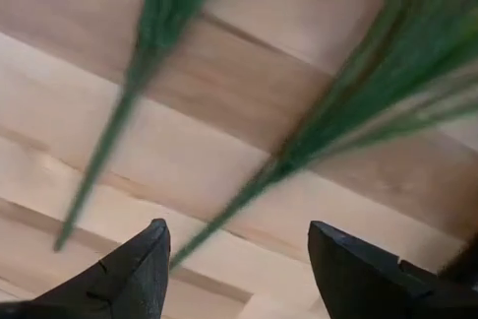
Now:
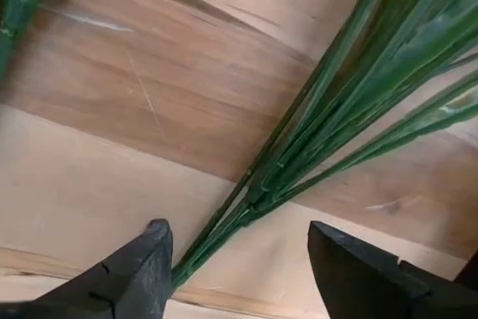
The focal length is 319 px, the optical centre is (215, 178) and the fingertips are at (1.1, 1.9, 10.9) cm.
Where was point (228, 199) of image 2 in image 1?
[265, 164]
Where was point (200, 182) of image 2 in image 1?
[249, 152]
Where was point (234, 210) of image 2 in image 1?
[269, 173]
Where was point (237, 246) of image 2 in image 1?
[272, 199]
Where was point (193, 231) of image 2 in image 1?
[241, 183]
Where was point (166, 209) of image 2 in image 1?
[227, 167]
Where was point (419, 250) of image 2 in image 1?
[420, 226]
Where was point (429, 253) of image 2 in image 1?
[429, 231]
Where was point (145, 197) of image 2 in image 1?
[216, 157]
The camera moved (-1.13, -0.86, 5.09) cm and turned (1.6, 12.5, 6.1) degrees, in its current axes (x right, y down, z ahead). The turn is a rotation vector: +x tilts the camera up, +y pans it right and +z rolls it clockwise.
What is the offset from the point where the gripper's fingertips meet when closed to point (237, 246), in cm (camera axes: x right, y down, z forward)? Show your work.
In image 1: (272, 199)
Lens distortion: small
Corrected for the turn = (272, 199) rotated by (-1.6, -12.5, -6.1) degrees = (204, 205)
Disparity in y = 205 - 246 = -41 px
Pixels from centre = 205 - 178 = 27 px
Depth = (focal length * move down - pixels from centre * move ahead) / disparity = (319 * (-0.86) - 27 * 5.09) / (-41) = (-274.34 - 137.43) / (-41) = -411.77 / (-41) = 10.0 cm
Right of the camera = (x - centre x) * depth / focal length = (237 - 215) * 10.0 / 319 = 0.7 cm
Down from the camera = (y - centre y) * depth / focal length = (246 - 178) * 10.0 / 319 = 2.1 cm
Offset = (right, down, depth) - fingertips = (0.7, 2.1, 10.0) - (1.1, 1.9, 10.9) = (-0.4, 0.2, -0.9) cm
Would the fingertips close on that exact spot? yes
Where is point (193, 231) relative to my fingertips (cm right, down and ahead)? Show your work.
In image 1: (241, 183)
Lens distortion: small
Corrected for the turn = (241, 183) rotated by (-1.6, -12.5, -6.1) degrees = (172, 193)
Disparity in y = 193 - 231 = -38 px
Pixels from centre = 193 - 178 = 15 px
Depth = (focal length * move down - pixels from centre * move ahead) / disparity = (319 * (-0.86) - 15 * 5.09) / (-38) = (-274.34 - 76.35) / (-38) = -350.69 / (-38) = 9.2 cm
Right of the camera = (x - centre x) * depth / focal length = (193 - 215) * 9.2 / 319 = -0.6 cm
Down from the camera = (y - centre y) * depth / focal length = (231 - 178) * 9.2 / 319 = 1.5 cm
Offset = (right, down, depth) - fingertips = (-0.6, 1.5, 9.2) - (1.1, 1.9, 10.9) = (-1.7, -0.4, -1.7) cm
Would the fingertips close on that exact spot? yes
